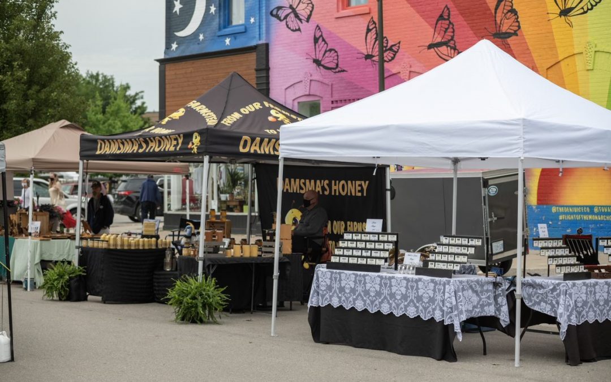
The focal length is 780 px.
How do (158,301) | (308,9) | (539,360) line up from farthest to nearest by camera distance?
1. (308,9)
2. (158,301)
3. (539,360)

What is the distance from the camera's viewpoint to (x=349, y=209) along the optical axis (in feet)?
41.8

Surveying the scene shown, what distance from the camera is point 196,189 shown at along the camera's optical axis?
26.9m

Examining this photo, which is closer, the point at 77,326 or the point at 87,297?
the point at 77,326

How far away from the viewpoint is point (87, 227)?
1495cm

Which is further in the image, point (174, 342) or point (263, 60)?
point (263, 60)

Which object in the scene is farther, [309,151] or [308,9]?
[308,9]

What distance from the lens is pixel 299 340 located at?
924cm

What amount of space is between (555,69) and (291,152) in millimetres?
11311

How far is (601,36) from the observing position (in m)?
17.9

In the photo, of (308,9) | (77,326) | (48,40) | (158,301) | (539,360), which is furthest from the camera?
(48,40)

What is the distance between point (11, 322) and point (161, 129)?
4407 millimetres

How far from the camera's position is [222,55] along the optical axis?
79.6ft

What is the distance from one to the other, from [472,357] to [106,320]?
5030 mm

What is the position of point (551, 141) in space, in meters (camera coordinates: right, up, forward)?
(2.50, 0.51, 7.89)

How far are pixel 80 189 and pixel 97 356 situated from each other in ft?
15.9

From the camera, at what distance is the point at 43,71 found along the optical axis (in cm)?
2617

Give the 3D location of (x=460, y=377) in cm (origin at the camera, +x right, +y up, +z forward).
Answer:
(148, -177, 738)

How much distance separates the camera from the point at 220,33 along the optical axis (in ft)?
79.4

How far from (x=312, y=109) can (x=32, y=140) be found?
9.91m

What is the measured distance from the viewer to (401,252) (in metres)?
10.6

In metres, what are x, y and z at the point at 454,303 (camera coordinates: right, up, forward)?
(1.54, -1.16, 8.02)

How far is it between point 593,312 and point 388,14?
46.2 ft
